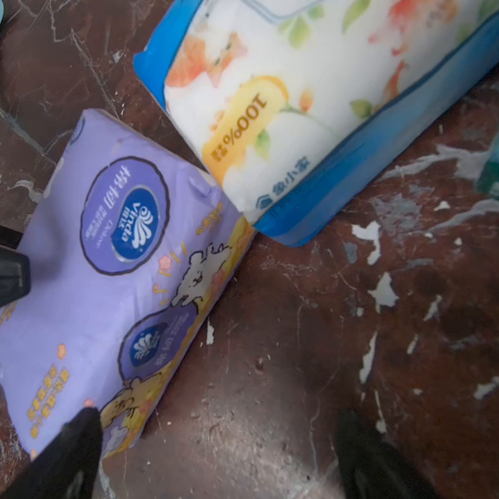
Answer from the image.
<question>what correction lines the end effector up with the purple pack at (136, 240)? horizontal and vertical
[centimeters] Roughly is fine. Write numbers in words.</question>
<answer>left by three centimetres; up by three centimetres</answer>
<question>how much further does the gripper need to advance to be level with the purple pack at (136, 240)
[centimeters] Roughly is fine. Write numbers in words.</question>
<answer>five centimetres</answer>
